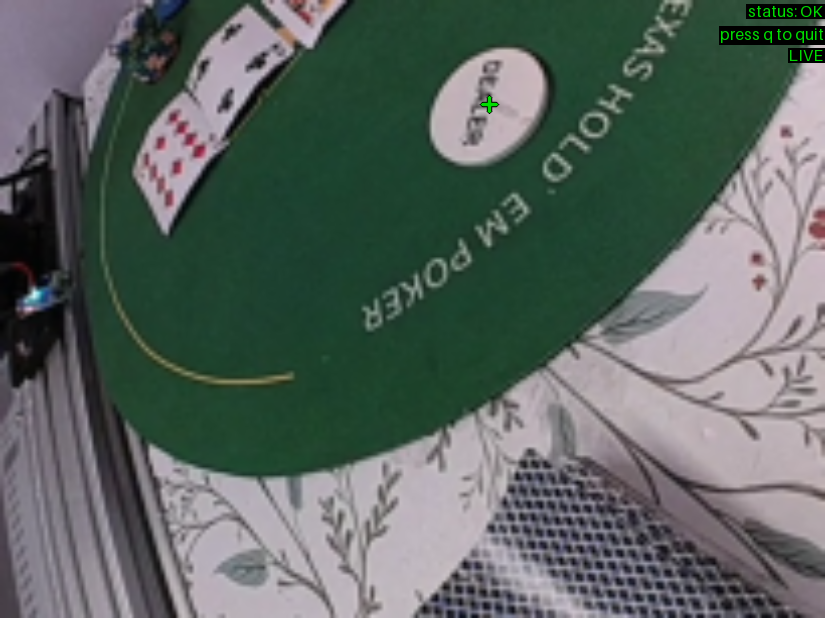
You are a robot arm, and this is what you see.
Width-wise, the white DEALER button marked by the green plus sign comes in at 5 cm.
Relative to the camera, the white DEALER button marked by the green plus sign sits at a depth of 24 cm.
